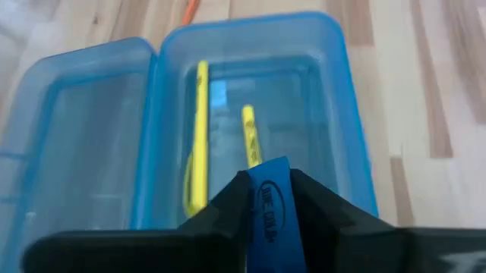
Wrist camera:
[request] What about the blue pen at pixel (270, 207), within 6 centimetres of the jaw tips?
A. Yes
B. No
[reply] A.
